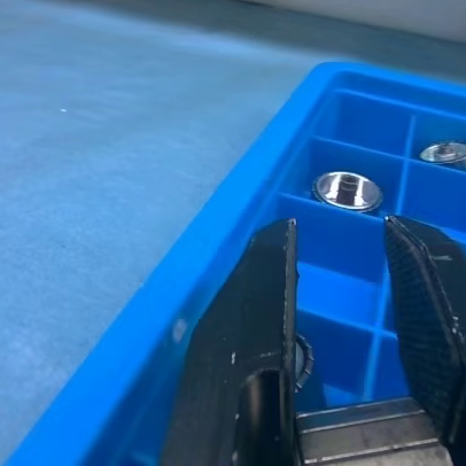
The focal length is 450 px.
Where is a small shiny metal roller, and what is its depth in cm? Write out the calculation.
Position in the image: (342, 189)
Opposite edges: (313, 183), (381, 197)
Apparent size = sqrt((381 - 313)^2 + (197 - 183)^2) = 69 px
Real size: about 3.2 cm
Distance = focal length * real size / apparent size = 450 * 3.2 / 69 = 20.9 cm
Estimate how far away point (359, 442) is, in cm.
6.4
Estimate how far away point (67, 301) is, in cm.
18.3
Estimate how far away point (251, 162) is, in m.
0.18
